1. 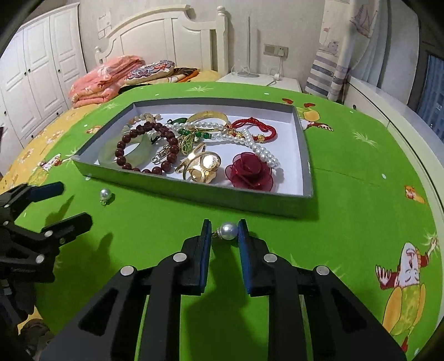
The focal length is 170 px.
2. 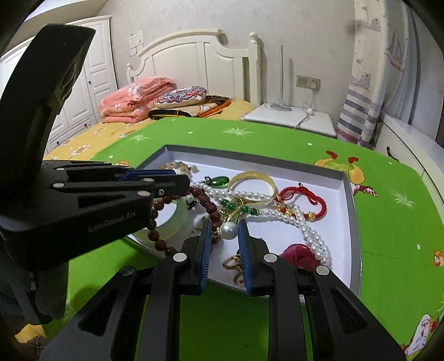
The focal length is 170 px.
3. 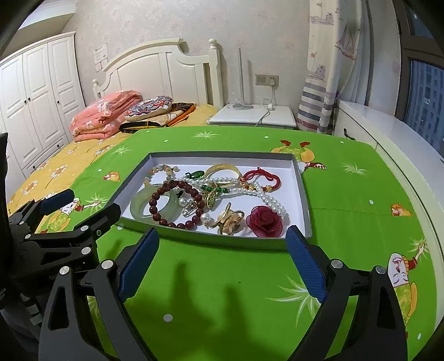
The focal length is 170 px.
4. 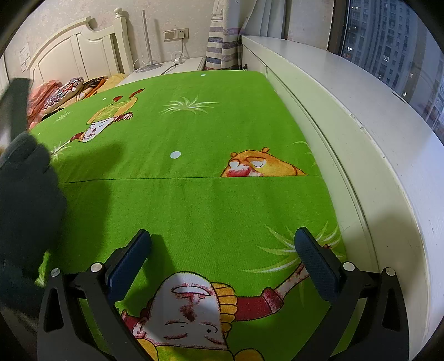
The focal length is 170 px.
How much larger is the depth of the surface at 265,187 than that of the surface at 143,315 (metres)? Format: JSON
{"result_m": 0.056}
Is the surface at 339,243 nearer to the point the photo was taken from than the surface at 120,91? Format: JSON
{"result": true}
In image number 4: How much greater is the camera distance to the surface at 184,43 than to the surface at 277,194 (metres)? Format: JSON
{"result_m": 0.731}
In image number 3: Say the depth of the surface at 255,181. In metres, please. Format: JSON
{"result_m": 0.284}
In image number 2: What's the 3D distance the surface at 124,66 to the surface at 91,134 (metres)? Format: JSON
{"result_m": 1.146}
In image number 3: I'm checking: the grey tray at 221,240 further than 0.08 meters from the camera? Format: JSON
{"result": true}
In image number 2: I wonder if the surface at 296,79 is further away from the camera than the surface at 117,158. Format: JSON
{"result": true}
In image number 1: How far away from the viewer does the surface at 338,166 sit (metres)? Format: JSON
{"result_m": 0.181}
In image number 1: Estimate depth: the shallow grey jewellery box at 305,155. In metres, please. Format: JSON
{"result_m": 0.150}
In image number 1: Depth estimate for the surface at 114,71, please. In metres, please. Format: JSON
{"result_m": 0.935}
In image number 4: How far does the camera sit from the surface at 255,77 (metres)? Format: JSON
{"result_m": 0.289}
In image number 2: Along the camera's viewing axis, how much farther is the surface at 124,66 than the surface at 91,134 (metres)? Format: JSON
{"result_m": 0.393}
